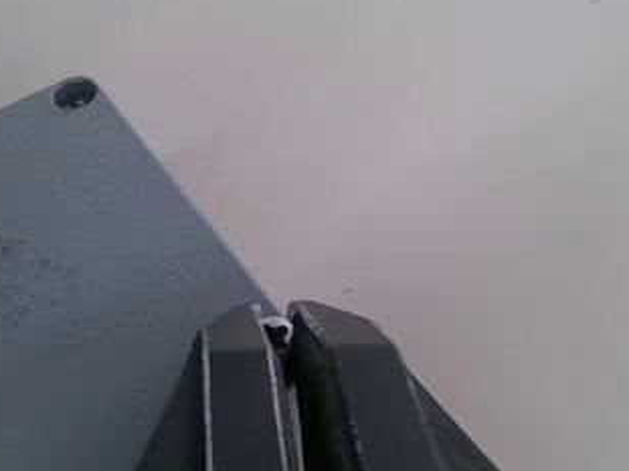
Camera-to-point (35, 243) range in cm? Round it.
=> Its depth is about 12 cm.
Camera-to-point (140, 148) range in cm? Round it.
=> Its depth is about 14 cm.
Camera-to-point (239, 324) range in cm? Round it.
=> Its depth is about 9 cm.
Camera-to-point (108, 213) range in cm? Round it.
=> Its depth is about 13 cm.
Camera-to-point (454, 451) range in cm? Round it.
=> Its depth is about 7 cm.
